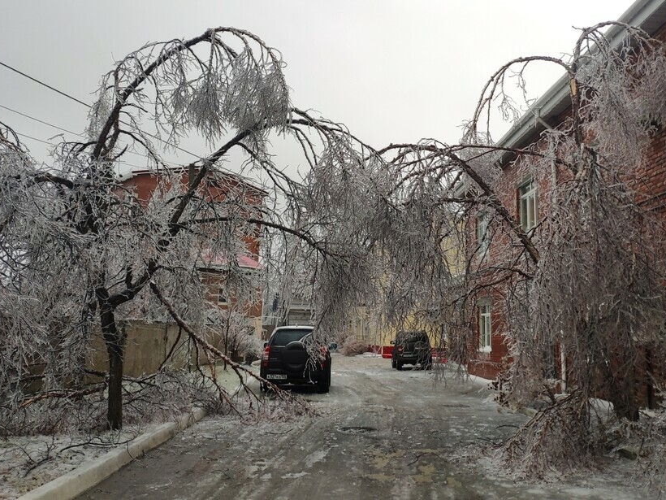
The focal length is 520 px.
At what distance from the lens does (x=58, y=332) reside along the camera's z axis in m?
6.98

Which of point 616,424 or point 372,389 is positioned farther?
point 372,389

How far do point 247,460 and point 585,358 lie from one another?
13.8 feet

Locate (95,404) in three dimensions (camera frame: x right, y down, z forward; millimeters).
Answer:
(-3464, 2251, 7651)

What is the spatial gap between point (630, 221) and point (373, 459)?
4269 mm

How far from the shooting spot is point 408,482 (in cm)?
563

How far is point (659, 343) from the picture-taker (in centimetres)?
558

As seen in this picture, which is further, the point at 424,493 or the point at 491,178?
the point at 491,178

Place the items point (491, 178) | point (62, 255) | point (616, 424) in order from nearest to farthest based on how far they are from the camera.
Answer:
point (62, 255) → point (616, 424) → point (491, 178)

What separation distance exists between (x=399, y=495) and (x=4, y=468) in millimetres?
4002

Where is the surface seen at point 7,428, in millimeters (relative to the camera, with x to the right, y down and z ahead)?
(-4043, 2222, 6548)

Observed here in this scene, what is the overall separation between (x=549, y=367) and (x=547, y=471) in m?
1.34

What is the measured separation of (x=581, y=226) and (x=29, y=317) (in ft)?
18.1

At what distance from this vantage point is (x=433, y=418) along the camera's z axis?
10.1m

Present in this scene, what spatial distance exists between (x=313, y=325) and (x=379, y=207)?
2.25 metres

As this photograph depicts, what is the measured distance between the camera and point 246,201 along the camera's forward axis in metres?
7.73

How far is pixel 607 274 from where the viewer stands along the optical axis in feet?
17.8

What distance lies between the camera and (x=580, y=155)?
6.14 m

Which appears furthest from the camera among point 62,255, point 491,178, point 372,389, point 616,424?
point 372,389

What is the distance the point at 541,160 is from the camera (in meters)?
7.49

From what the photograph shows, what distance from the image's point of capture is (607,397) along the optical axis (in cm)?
631

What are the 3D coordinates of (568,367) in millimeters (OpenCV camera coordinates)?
(2882, 1432, 6285)

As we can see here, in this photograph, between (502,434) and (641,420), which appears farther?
(502,434)
